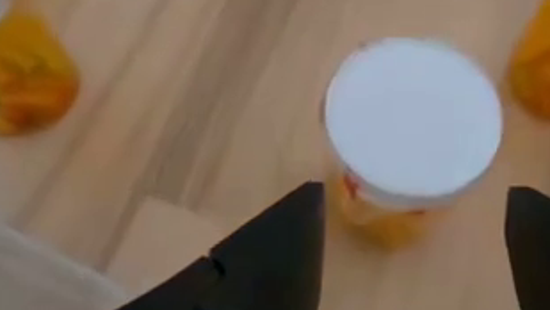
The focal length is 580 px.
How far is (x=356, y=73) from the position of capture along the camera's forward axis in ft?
0.464

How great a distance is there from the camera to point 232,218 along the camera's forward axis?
200mm

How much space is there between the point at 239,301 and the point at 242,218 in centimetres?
13.3

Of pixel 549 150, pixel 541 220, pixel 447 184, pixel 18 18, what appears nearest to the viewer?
pixel 541 220

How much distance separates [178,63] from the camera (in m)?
0.224

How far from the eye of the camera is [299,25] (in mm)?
226

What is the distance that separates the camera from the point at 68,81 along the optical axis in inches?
8.43

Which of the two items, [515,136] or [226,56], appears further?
[226,56]

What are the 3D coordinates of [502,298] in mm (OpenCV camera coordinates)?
(75, 47, 183)

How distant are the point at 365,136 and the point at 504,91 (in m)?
0.102

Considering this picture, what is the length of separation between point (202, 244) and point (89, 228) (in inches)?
1.45

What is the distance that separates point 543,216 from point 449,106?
0.056 meters

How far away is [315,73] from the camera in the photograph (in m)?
0.218

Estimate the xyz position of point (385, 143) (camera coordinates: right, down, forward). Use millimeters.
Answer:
(26, -3, 135)

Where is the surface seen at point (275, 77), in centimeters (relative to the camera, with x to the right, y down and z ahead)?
(0.1, -2.9, 21.8)

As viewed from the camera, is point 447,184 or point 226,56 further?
point 226,56

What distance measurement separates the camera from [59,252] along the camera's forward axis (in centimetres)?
20.0

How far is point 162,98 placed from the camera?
218mm

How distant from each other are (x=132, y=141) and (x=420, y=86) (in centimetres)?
11.3

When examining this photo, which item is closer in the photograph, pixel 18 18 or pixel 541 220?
pixel 541 220

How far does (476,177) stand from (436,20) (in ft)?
0.362

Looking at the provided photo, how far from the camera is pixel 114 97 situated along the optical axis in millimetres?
220

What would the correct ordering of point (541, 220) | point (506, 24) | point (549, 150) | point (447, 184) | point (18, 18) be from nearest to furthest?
1. point (541, 220)
2. point (447, 184)
3. point (18, 18)
4. point (549, 150)
5. point (506, 24)
